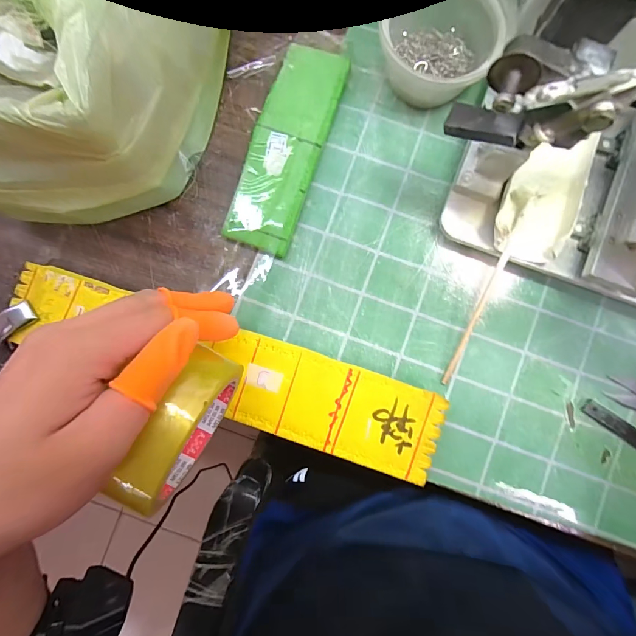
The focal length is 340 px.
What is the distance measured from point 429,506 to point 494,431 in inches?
3.79

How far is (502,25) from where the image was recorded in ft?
0.84

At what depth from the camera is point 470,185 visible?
0.26 m

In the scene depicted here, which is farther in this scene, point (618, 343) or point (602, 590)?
point (602, 590)

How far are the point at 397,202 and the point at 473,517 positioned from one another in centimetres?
29.0

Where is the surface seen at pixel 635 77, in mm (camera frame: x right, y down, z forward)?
(136, -103, 146)

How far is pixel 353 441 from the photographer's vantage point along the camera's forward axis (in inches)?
10.16

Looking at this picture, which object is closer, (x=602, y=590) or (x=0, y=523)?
(x=0, y=523)

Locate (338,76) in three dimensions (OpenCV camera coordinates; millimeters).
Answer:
(18, -208, 293)

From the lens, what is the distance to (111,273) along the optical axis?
295 mm

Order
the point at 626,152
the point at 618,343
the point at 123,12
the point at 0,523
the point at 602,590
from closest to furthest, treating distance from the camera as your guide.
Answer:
the point at 0,523, the point at 123,12, the point at 626,152, the point at 618,343, the point at 602,590

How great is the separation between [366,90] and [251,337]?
0.790ft

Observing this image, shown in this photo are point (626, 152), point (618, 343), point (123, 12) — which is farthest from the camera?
point (618, 343)

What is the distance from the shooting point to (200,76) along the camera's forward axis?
0.921ft

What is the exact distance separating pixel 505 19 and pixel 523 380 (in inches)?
10.96

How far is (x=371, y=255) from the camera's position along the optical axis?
29.2cm

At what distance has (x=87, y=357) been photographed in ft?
0.50

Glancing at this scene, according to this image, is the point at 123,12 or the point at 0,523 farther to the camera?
the point at 123,12

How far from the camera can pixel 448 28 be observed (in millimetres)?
291

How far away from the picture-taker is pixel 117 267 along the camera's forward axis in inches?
11.59

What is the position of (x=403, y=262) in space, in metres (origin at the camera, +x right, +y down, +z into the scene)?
(0.073, -0.047, 0.291)

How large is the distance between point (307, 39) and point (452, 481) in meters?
0.40

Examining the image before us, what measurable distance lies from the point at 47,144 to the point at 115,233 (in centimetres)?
9.8
